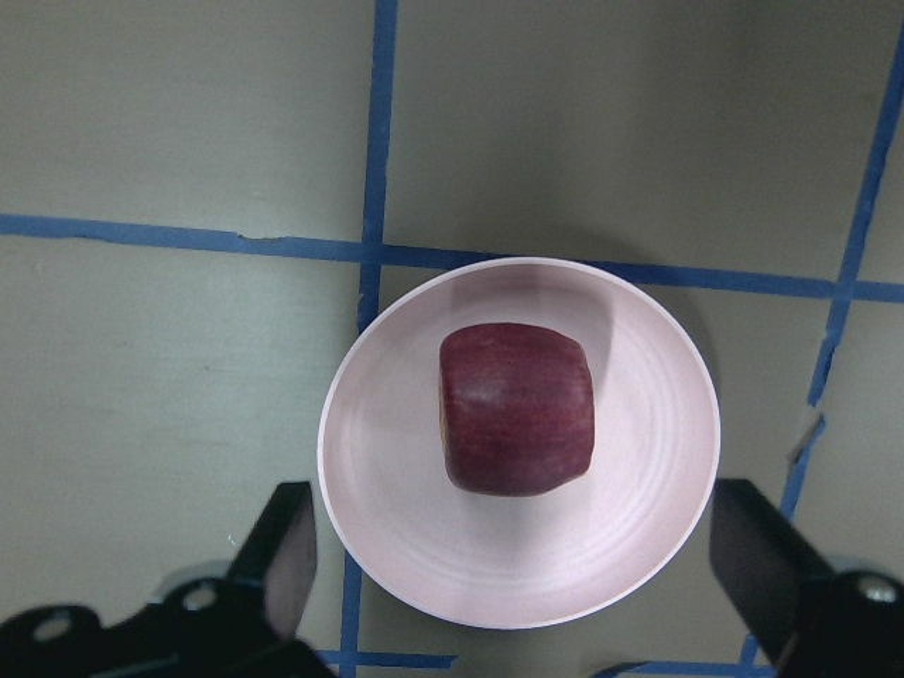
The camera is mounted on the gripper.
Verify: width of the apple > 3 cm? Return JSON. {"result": true}
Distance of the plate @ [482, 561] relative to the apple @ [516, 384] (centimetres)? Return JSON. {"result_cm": 14.5}
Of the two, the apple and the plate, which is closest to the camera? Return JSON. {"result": "apple"}
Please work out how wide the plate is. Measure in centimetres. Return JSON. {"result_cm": 19.5}
